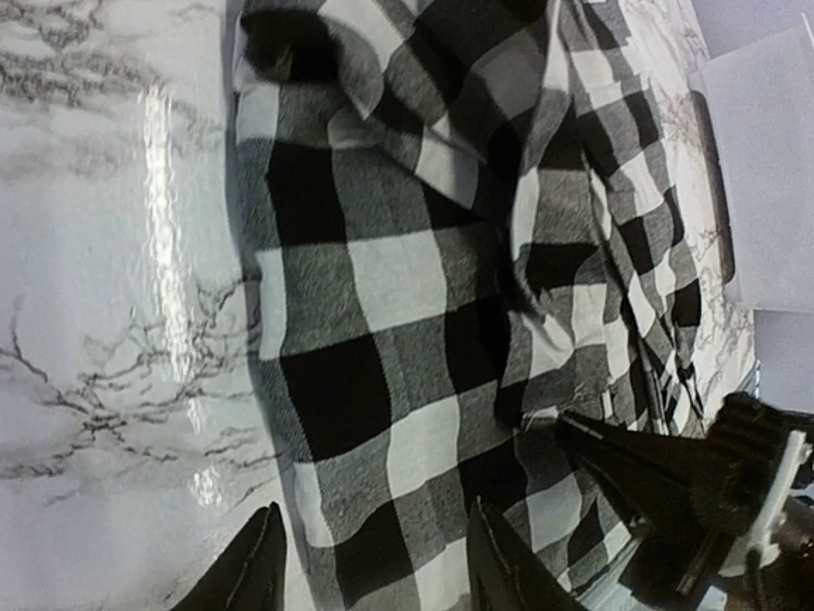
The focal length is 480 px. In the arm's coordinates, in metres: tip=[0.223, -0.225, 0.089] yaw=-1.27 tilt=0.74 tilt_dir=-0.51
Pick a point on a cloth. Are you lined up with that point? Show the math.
Cloth: at (465, 234)
Going straight down, the gripper lands at: (252, 442)
Error right in the picture ≈ 0.098 m
Error up in the picture ≈ 0.081 m
Picture right, in the arm's axes = (cos(yaw), sin(yaw)) = (cos(-1.27), sin(-1.27)) = (0.296, -0.955)
Picture up, in the arm's axes = (-sin(yaw), cos(yaw)) = (0.955, 0.296)
Move = error right × picture right + error up × picture up = 0.098 × (0.296, -0.955) + 0.081 × (0.955, 0.296) = (0.106, -0.070) m
Goal = tip + move = (0.223, -0.225) + (0.106, -0.070) = (0.329, -0.295) m
Length of the move = √(0.106² + (-0.070)²) = 0.127 m
Lined up (within 0.02 m)? 0.127 ≥ 0.02, so no
